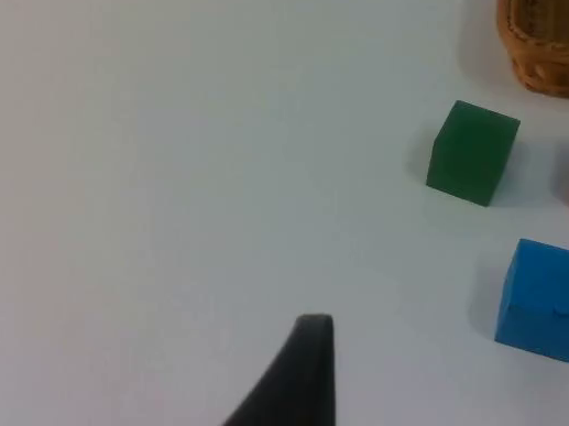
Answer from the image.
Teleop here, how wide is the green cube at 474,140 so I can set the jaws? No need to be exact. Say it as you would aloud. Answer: Five centimetres
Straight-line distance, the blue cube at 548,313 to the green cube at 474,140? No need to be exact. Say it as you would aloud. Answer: Fourteen centimetres
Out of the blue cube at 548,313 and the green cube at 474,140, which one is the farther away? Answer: The green cube
